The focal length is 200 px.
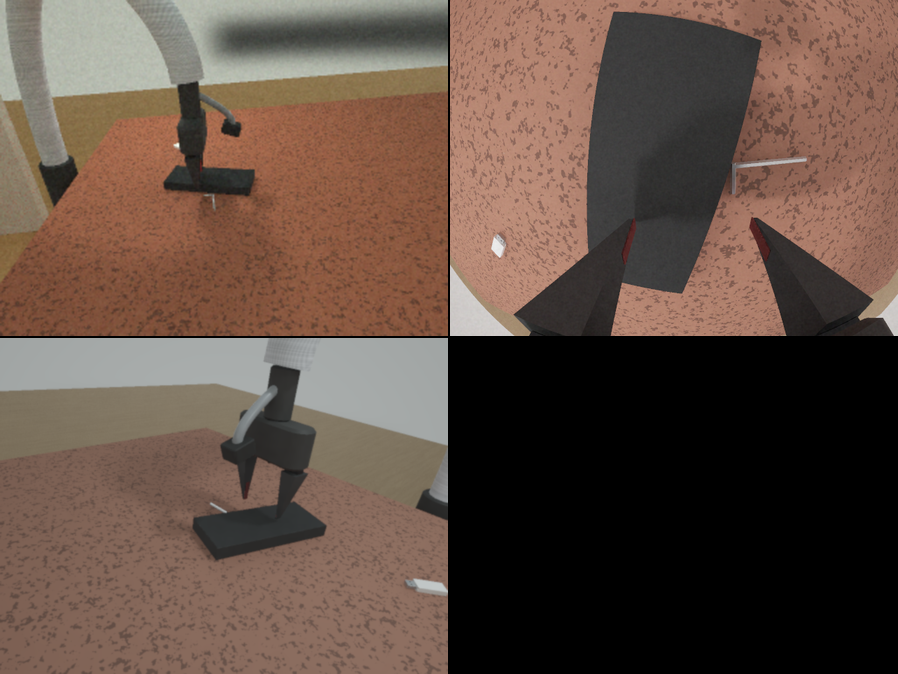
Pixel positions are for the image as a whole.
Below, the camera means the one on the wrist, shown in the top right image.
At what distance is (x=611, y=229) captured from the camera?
0.133 meters

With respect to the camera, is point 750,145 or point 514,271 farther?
point 514,271

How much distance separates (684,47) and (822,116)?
0.372 ft

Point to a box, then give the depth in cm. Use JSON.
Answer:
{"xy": [665, 138], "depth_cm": 11.0}

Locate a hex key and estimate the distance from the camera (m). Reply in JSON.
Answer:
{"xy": [758, 163], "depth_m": 0.131}

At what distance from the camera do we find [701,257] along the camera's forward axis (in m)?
0.165

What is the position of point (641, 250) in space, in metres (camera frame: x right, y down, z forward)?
(-0.024, 0.062, 0.138)

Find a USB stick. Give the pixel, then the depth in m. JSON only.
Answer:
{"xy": [499, 244], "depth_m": 0.174}

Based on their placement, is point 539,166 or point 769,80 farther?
point 539,166

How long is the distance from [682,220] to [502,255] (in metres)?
0.276

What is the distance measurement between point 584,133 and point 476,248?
12.93 inches

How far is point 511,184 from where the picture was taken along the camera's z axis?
0.150m

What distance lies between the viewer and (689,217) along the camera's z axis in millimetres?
126

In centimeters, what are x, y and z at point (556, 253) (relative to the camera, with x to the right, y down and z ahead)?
(-12.6, 9.2, 17.6)

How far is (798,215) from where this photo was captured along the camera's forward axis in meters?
0.149

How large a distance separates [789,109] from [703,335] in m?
0.317

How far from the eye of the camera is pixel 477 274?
23.9 centimetres

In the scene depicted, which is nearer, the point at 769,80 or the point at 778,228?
the point at 769,80

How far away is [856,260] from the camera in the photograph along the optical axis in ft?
0.570

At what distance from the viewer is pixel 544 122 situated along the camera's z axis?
0.130 m
